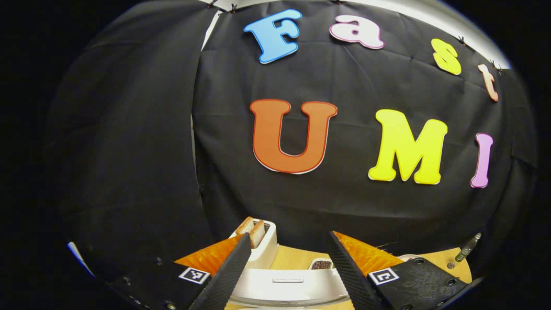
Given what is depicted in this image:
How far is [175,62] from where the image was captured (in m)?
0.483

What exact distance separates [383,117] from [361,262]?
0.569 meters

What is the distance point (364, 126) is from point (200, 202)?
0.759 m

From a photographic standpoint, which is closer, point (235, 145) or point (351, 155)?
point (351, 155)

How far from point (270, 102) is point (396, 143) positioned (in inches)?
19.21

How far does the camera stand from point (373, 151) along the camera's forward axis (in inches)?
20.18

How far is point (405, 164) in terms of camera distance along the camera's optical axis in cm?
47.4

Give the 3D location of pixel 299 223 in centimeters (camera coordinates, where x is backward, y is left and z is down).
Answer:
(-60.5, -8.8, 30.6)

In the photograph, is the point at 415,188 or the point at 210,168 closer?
the point at 415,188

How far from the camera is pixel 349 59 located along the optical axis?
480mm

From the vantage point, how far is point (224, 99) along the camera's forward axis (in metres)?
0.614

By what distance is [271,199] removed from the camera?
24.71 inches

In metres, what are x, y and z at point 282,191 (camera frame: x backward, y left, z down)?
(-0.615, -0.024, 0.155)

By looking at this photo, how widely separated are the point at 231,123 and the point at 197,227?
1.831 feet

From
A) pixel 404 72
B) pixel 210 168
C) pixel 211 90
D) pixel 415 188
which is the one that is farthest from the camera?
pixel 210 168

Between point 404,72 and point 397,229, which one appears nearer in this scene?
point 404,72

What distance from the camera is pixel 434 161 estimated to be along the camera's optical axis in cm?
42.1

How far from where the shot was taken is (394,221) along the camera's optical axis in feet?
1.616

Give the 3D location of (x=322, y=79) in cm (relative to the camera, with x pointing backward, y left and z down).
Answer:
(-52.8, -16.0, -30.9)

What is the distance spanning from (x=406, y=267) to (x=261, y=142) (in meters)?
0.592

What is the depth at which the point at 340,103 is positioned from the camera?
52.4 cm

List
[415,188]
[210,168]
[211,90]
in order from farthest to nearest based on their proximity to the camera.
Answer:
[210,168], [211,90], [415,188]

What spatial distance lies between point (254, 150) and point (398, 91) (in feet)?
1.973
